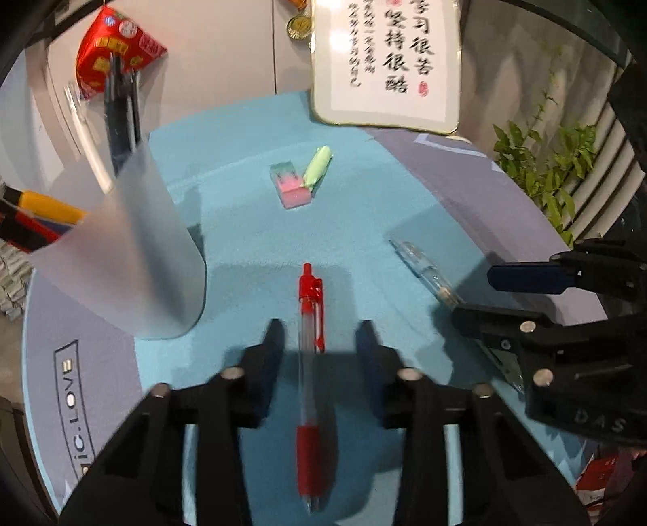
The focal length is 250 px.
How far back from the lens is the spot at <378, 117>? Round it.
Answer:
Roughly 25 cm
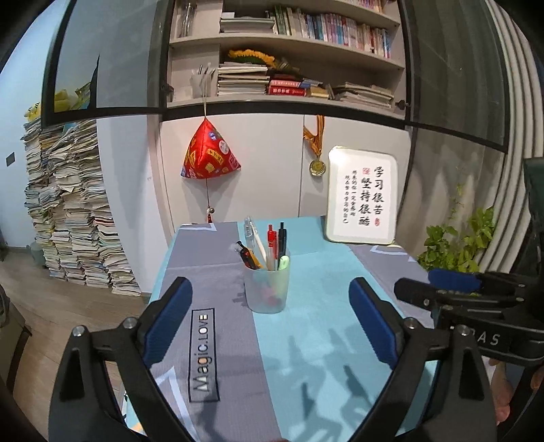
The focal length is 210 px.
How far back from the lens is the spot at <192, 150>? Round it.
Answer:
Roughly 57 cm
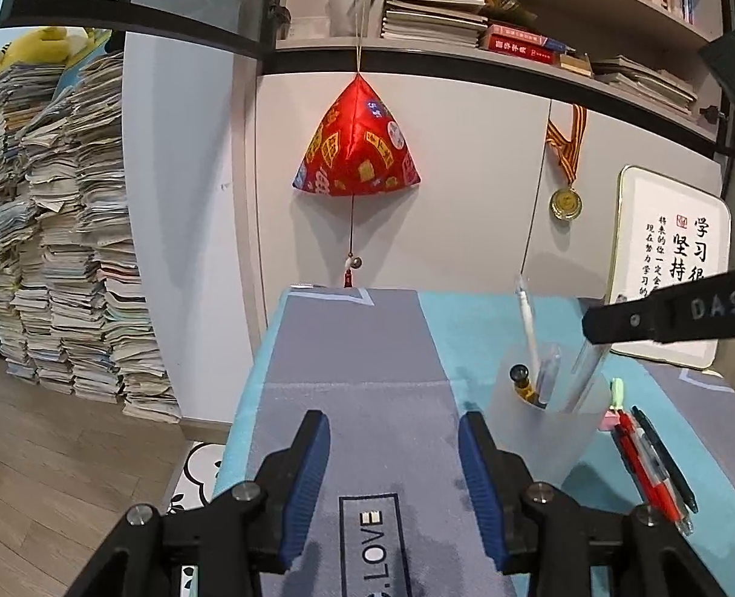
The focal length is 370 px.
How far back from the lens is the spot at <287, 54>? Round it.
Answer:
Roughly 55 cm
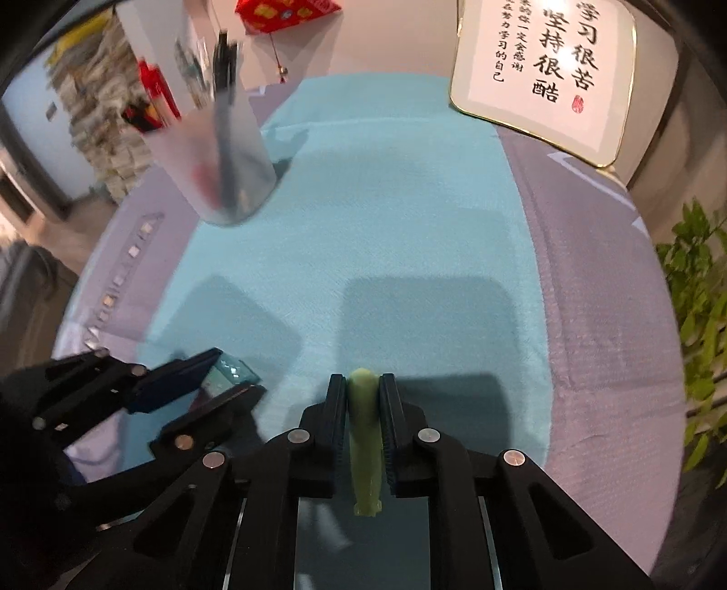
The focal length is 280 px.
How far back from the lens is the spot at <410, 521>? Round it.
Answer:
Roughly 10 cm
